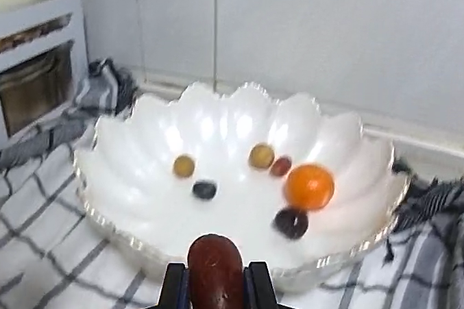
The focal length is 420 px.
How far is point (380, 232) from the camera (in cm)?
27.5
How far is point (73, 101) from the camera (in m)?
0.544
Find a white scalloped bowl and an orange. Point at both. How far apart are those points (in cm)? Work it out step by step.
White scalloped bowl: at (131, 195), depth ≈ 38.9 cm
Orange: at (310, 186), depth ≈ 38.0 cm
Gap across the image ≈ 16.5 cm
Depth gap = 38.9 - 38.0 = 0.9 cm
Total distance = √(gap across the image² + depth gap²) = √(16.5² + 0.9²) = 16.5 cm
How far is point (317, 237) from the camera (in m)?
0.355
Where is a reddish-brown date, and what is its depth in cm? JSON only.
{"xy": [215, 266], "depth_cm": 12.2}
